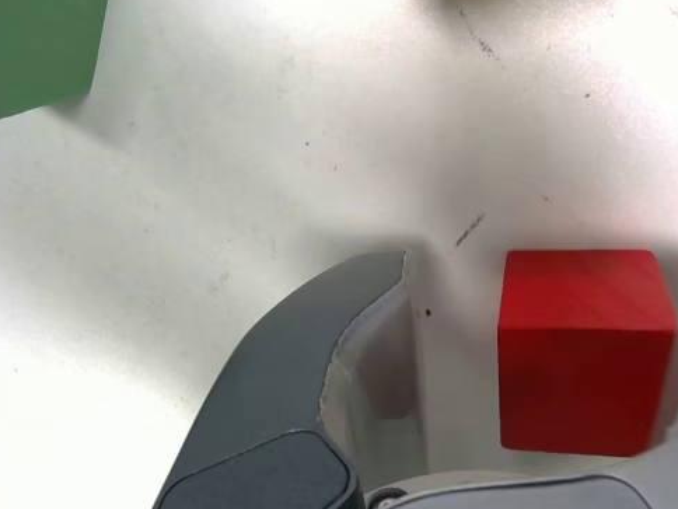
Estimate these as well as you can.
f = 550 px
- Confirm or deny: the red cube @ <587, 317> is wider than 20 millimetres.
- yes
- How big is the red cube @ <587, 317> along its longest side? No need to be exact.
- approximately 54 millimetres
- Report the point-to-point distance between the red cube @ <587, 317> and the green cube @ <34, 23>. No need to be exact.
- approximately 141 millimetres
